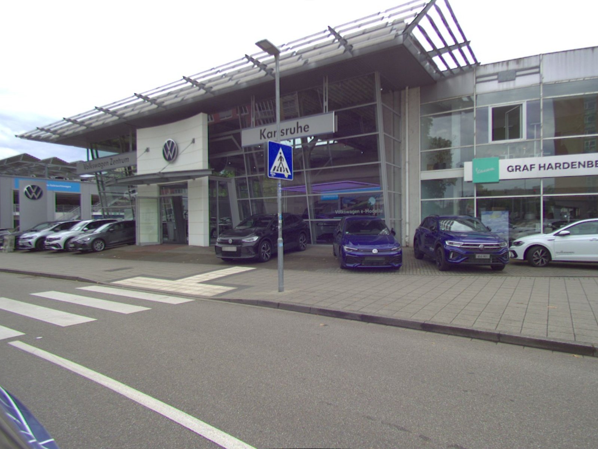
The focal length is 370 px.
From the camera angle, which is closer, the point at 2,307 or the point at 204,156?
the point at 2,307

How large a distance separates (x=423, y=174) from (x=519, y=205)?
13.9m

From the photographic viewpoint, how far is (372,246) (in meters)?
10.2

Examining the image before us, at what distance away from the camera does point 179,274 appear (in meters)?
11.4

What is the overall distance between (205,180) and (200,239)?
2.67 meters

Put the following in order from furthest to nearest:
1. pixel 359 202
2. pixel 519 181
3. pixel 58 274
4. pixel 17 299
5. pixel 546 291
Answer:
pixel 359 202
pixel 519 181
pixel 58 274
pixel 17 299
pixel 546 291

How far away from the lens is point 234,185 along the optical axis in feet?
62.9

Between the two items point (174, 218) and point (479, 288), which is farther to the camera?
point (174, 218)

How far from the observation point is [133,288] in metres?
9.67

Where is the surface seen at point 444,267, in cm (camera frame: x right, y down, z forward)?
(406, 115, 1021)

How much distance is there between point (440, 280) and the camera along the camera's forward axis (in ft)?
28.4

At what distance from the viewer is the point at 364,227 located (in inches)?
525

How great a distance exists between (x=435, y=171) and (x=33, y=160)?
162 feet

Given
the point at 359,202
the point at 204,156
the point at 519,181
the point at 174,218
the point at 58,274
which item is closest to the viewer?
the point at 58,274

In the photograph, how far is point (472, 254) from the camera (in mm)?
9583

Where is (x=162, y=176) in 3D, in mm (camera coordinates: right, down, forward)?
(-5991, -2034, 16612)

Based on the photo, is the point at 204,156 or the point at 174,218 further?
the point at 174,218

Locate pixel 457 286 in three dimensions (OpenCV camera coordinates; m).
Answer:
(3.37, 1.29, 7.82)

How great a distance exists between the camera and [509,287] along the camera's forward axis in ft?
24.9

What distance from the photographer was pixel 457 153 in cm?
1543

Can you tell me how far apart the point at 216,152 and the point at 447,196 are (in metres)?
12.5

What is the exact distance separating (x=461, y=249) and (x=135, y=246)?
16.8m

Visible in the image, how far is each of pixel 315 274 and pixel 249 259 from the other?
11.1ft
